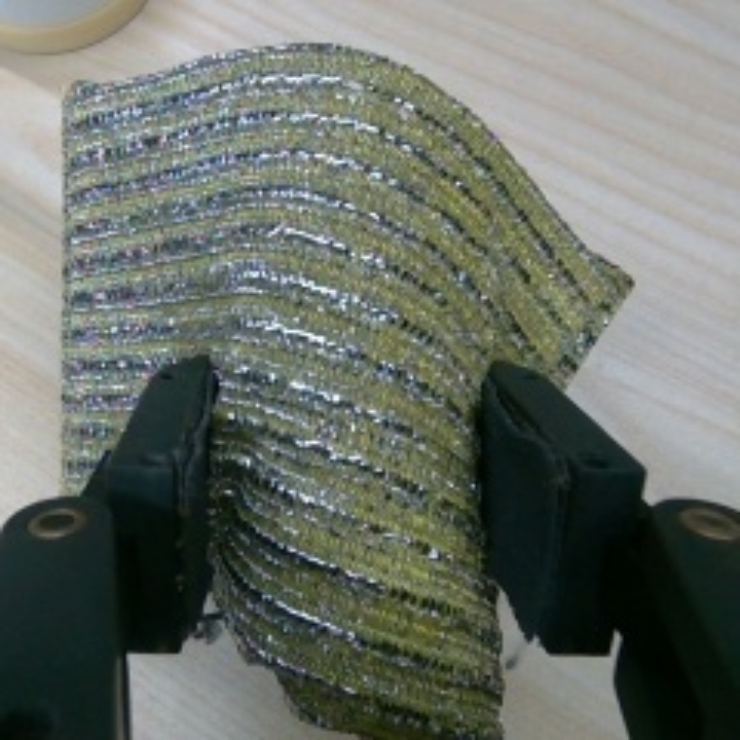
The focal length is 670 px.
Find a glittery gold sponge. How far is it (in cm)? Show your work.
Location: (319, 235)
Endpoints: (227, 611), (386, 60)
Size in pixels = √((386 - 227)² + (611 - 60)²) = 573 px
Real size ≈ 7.9 cm
Depth = focal length · real size / size in pixels = 670 · 7.9 / 573 = 9.2 cm
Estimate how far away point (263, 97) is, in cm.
9.6
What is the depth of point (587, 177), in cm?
17.9
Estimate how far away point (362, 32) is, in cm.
19.6
